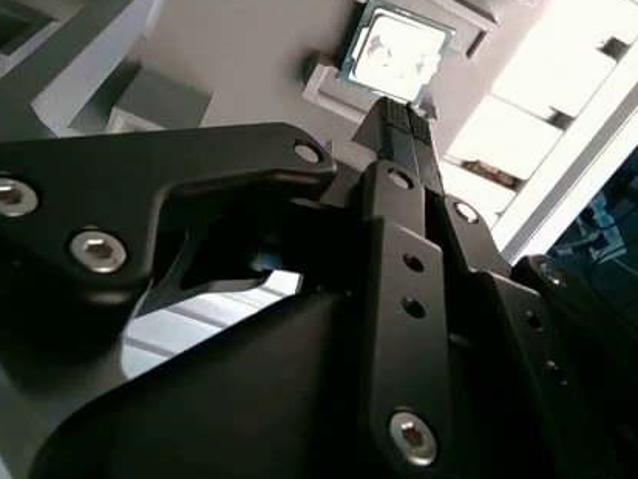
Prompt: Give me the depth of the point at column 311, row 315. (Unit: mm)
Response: 86 millimetres

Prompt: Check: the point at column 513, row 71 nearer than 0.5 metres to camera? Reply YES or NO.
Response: YES

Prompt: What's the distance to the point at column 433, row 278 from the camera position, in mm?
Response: 95 millimetres

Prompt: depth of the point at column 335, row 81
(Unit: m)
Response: 0.255 metres

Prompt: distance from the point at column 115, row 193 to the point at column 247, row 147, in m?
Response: 0.030 metres

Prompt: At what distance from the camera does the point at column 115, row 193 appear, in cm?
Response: 8.3 centimetres

